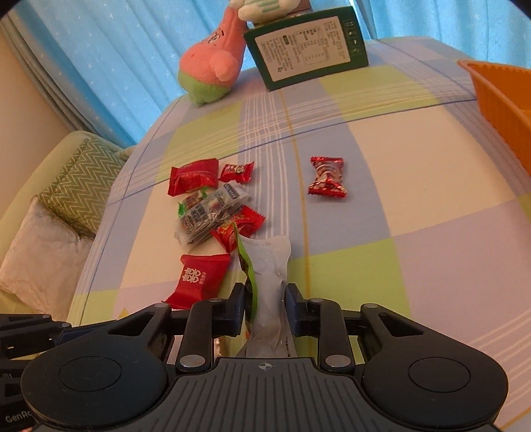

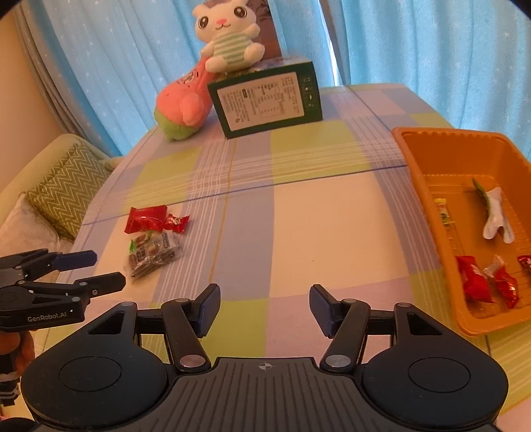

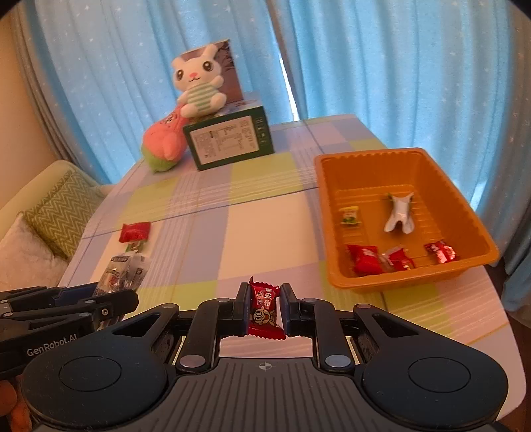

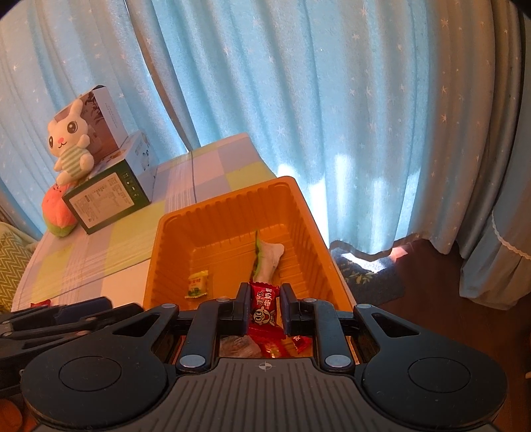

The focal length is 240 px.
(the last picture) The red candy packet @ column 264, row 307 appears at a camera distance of 12.7 cm.
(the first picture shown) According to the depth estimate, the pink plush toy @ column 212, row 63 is 40.7 cm from the camera.
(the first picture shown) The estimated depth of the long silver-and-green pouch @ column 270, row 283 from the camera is 13.5 cm.
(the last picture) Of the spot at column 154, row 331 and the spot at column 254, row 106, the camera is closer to the spot at column 154, row 331.
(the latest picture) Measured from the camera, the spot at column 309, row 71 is 60.0 cm away.
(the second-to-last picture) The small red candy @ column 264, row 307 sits 12.7 cm from the camera.
